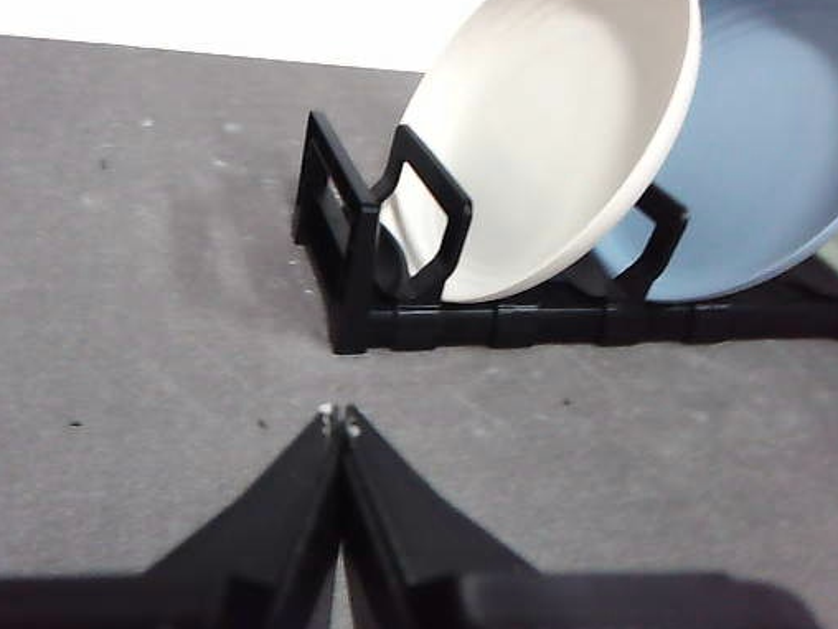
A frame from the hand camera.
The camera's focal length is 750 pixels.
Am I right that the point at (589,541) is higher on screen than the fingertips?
No.

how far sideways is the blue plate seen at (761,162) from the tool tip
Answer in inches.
Right: 8.9 inches.

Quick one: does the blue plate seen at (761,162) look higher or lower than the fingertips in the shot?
Higher.

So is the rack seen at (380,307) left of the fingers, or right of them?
Right.

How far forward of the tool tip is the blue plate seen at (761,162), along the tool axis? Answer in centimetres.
28.5 centimetres.

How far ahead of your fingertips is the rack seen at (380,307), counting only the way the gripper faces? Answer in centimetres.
22.5 centimetres.

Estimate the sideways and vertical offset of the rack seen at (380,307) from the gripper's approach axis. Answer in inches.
Right: 0.8 inches and down: 2.7 inches.

